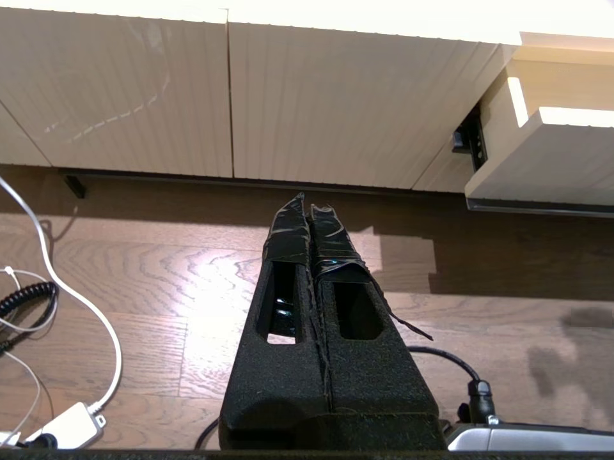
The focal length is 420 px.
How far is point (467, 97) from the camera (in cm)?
50.0
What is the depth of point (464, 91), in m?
0.491
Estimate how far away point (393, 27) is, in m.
0.422
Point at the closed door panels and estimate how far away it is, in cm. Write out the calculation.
Position in the image: (314, 101)
Edge pixels: (233, 99), (463, 116)
Size in the image = √((463 − 233)² + (116 − 99)²) = 231 px
Actual size ≈ 29.1 cm
Depth = focal length × actual size / size in the image = 420 × 29.1 / 231 = 52.9 cm
